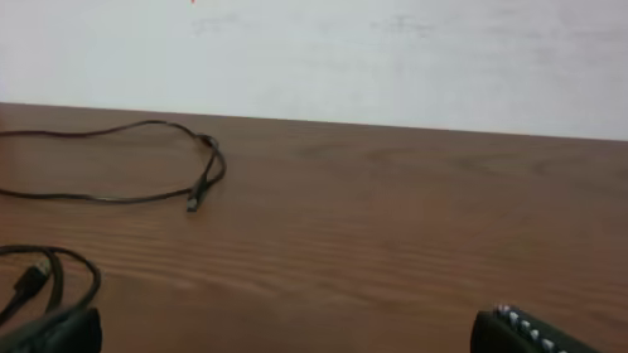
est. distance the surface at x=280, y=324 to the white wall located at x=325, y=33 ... 40 centimeters
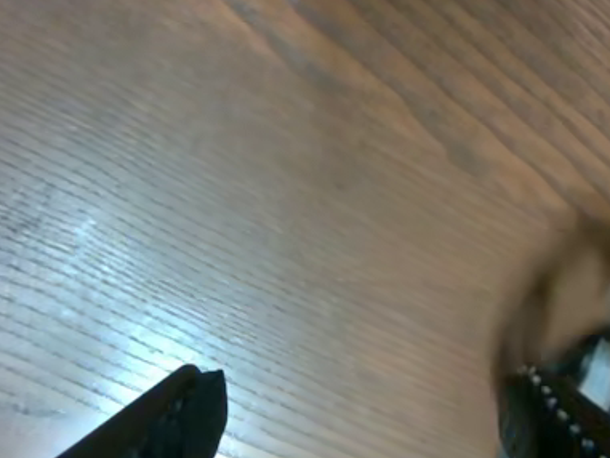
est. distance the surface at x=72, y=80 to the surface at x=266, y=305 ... 12 centimeters
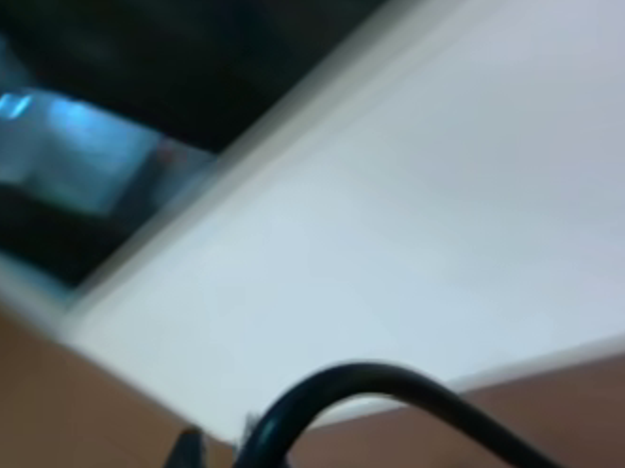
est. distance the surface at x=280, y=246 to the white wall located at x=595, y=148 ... 30 centimeters
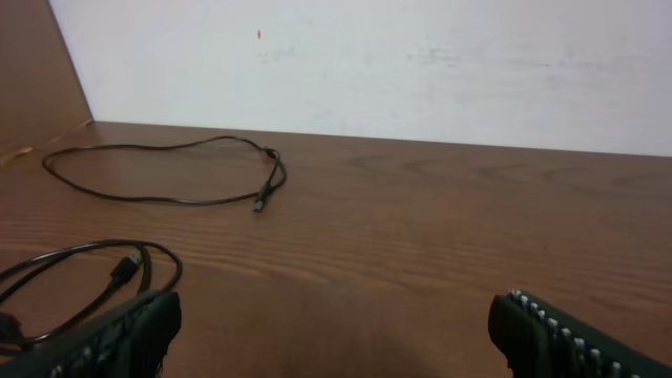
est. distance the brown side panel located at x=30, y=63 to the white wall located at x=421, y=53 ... 63 centimeters
